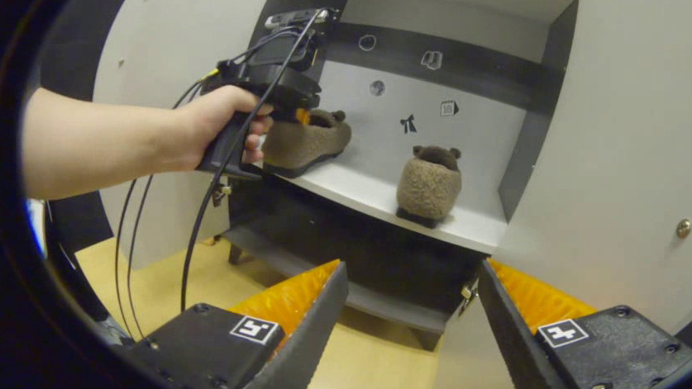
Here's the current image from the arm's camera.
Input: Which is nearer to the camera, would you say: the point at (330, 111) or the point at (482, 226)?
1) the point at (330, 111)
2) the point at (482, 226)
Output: 2) the point at (482, 226)
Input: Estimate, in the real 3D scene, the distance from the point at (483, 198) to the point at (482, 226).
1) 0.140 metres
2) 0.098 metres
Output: 1) 0.140 metres
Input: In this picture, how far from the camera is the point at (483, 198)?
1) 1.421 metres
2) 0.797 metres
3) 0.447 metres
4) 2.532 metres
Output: 3) 0.447 metres
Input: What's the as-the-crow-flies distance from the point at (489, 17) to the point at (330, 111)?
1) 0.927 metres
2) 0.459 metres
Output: 2) 0.459 metres
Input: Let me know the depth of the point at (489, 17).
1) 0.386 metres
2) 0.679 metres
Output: 1) 0.386 metres
